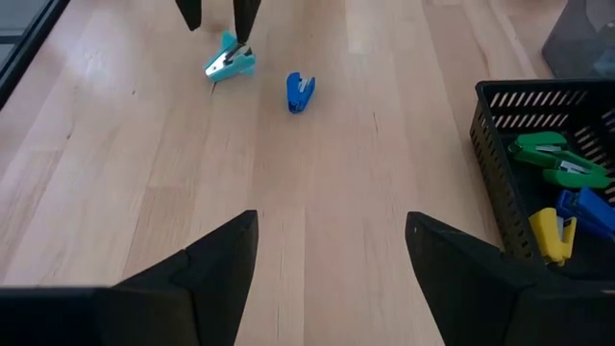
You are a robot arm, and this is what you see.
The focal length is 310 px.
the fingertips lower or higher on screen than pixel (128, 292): higher
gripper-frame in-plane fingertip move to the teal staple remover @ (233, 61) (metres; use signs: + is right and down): [-0.085, -0.049]
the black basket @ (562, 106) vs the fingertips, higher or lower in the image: higher
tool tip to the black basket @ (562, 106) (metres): 0.261
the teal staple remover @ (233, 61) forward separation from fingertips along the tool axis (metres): 0.242
